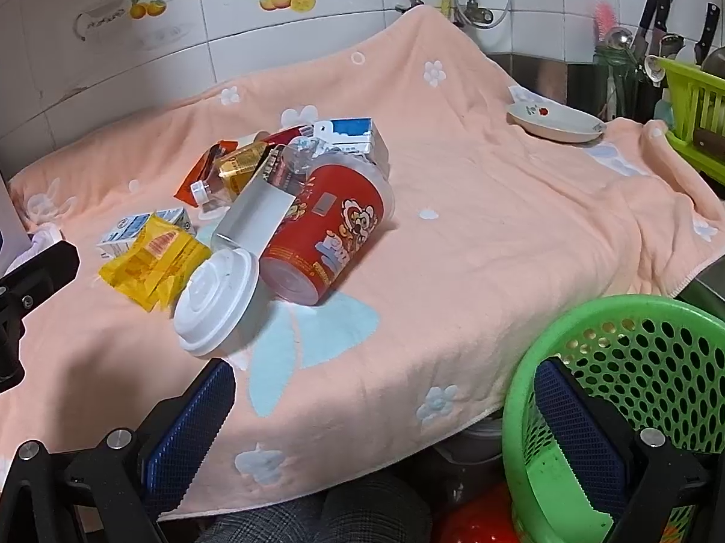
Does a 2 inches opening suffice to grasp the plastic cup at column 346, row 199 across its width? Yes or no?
No.
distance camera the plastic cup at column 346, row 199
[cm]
29.4 centimeters.
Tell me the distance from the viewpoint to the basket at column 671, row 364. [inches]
11.2 inches.
